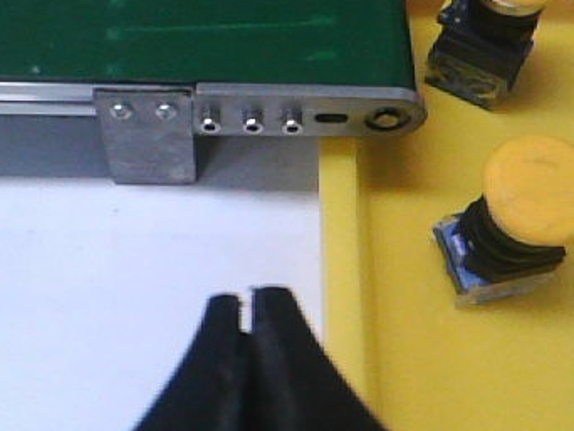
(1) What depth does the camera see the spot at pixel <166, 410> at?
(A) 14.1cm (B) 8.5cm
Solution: B
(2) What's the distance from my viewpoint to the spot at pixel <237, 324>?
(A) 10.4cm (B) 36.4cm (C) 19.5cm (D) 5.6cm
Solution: A
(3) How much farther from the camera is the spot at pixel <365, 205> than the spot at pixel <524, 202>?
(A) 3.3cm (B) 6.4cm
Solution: B
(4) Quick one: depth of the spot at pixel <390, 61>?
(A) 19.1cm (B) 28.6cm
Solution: B
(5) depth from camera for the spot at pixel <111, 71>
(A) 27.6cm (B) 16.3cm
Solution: A
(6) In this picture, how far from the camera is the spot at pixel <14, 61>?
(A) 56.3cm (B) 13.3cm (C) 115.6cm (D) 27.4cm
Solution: D
